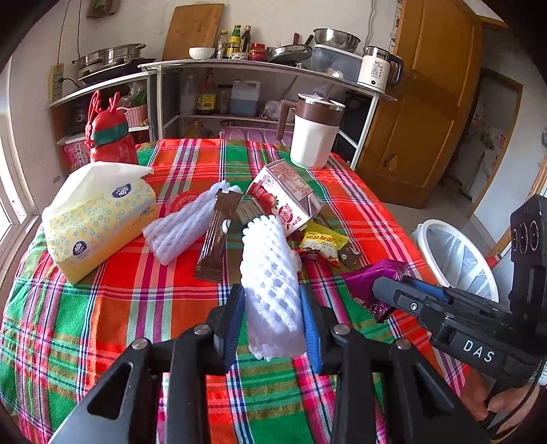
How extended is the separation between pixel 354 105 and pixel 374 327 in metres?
1.338

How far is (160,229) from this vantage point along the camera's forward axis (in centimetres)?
17.4

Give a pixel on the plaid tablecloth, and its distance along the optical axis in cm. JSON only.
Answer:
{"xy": [113, 307], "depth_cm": 14.3}

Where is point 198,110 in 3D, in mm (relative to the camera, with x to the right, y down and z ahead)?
(-409, -710, 995)

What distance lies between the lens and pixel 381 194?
1.323 meters

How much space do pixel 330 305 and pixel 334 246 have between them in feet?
0.195

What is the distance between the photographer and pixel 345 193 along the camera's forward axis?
0.339 metres

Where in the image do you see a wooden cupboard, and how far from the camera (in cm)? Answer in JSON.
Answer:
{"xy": [427, 120], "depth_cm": 91.2}

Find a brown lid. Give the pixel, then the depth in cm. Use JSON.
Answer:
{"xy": [320, 112], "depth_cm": 30.5}

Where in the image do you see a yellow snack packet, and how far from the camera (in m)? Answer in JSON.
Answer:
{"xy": [323, 241], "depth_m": 0.211}

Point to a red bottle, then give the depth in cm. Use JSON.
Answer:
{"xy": [109, 137], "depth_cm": 20.1}

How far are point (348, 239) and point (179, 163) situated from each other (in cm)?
30.1

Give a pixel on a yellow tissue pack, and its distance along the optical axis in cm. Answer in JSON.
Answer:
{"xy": [99, 219], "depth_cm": 15.1}

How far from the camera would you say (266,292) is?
0.110 m

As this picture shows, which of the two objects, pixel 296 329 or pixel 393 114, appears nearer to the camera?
pixel 296 329

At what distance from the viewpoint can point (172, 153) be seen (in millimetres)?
346

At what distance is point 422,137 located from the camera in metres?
1.008

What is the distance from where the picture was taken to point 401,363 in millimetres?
54

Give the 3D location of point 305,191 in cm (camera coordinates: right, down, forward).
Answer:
(3.7, -4.6, 21.6)

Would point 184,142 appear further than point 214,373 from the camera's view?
Yes

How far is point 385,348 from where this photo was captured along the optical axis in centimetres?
6.8

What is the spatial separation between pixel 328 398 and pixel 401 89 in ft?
4.439

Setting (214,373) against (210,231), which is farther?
(210,231)
